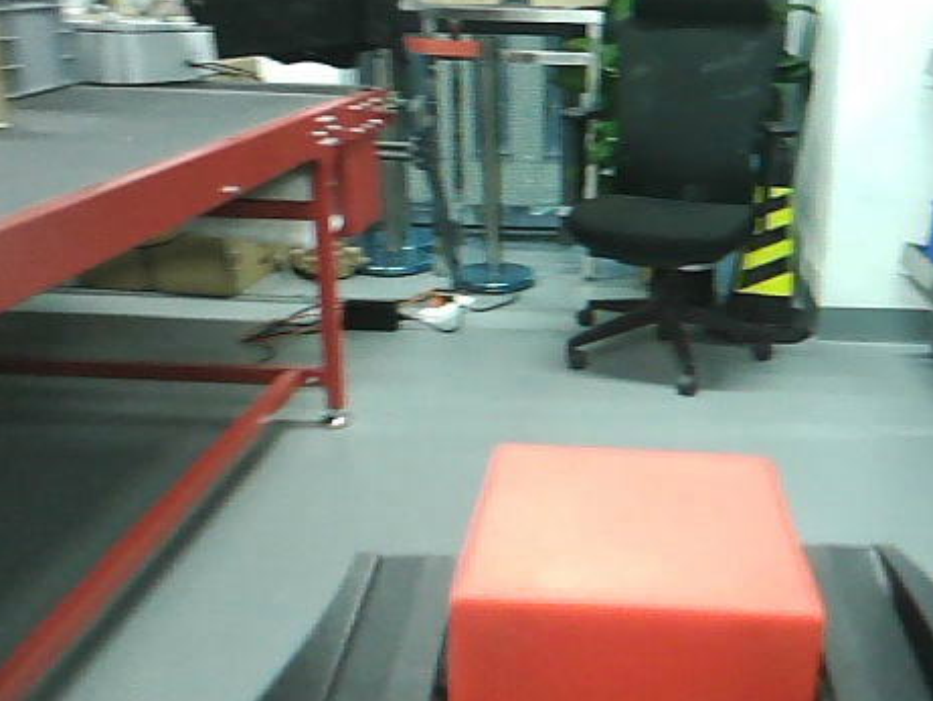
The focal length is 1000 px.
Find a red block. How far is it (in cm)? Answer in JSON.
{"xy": [638, 635], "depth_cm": 9.4}
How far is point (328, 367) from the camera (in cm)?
248.8
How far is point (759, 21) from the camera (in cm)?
298.9
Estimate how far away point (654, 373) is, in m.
2.76
